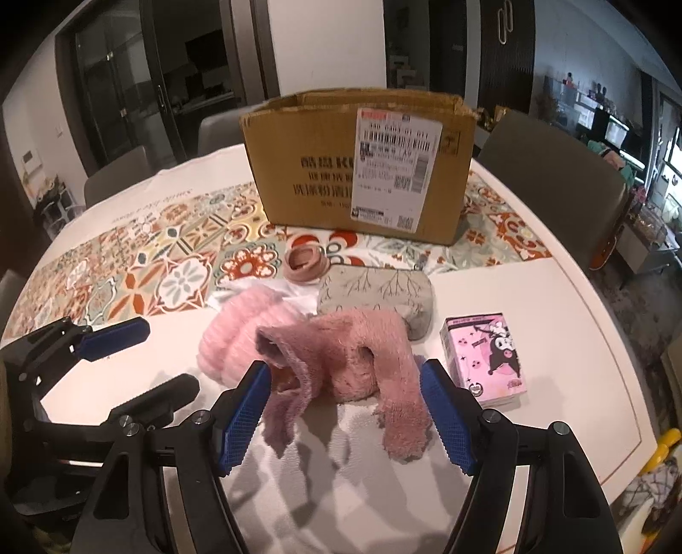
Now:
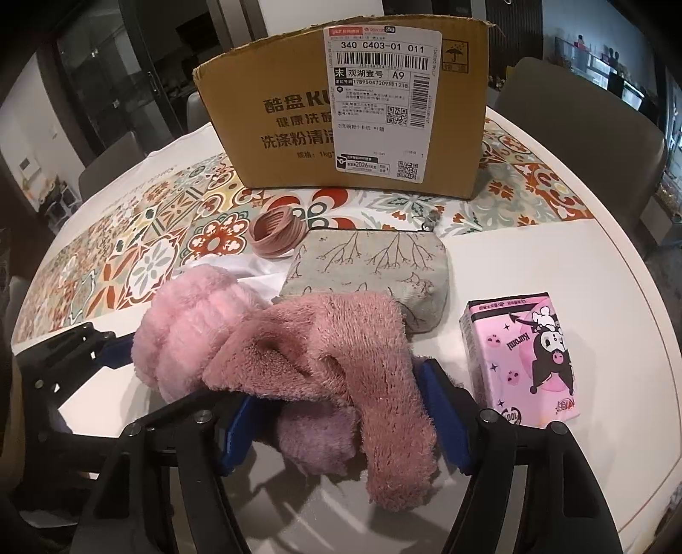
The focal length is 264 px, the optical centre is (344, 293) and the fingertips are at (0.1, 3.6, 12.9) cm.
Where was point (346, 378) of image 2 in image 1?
[375, 360]
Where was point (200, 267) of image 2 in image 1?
[257, 286]
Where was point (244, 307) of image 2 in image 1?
[294, 318]
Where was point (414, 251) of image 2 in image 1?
[408, 284]
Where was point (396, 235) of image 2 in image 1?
[396, 272]
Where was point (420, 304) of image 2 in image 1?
[414, 319]
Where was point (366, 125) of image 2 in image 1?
[378, 187]
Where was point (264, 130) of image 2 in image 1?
[297, 180]
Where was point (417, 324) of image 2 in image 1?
[412, 333]
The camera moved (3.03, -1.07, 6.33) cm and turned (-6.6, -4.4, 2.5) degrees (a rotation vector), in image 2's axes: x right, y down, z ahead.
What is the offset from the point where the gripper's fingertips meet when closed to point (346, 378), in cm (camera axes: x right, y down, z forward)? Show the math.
In image 1: (375, 360)
Lens distortion: small
Corrected for the turn = (375, 360) rotated by (6.6, 4.4, -2.5) degrees = (397, 327)
Shift in x = 397 − 346 = 51 px
Pixels from centre = 397 − 344 = 53 px
Depth = (focal length × move right − pixels from centre × move ahead) / shift = (264 × 3.03 − 53 × 6.33) / 51 = (799.92 − 335.49) / 51 = 464.43 / 51 = 9.1 cm
Right of the camera = (x − centre x) × depth / focal length = (346 − 344) × 9.1 / 264 = 0.1 cm
Down from the camera = (y − centre y) × depth / focal length = (378 − 293) × 9.1 / 264 = 2.9 cm
From the fingertips = (right, down, depth) − fingertips = (0.1, 2.9, 9.1) − (0.1, 3.6, 12.9) = (0.0, -0.7, -3.8) cm
Between the fingers? maybe
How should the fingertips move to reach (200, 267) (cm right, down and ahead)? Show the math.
In image 1: (257, 286)
Lens distortion: too large to triangulate
Depth by eye ≈ 13.0 cm
Right of the camera ≈ -8.0 cm
Down from the camera ≈ -1.5 cm
From the fingertips = (right, down, depth) − fingertips = (-8.0, -1.5, 13.0) − (0.1, 3.6, 12.9) = (-8.1, -5.1, 0.1) cm
Between the fingers? no
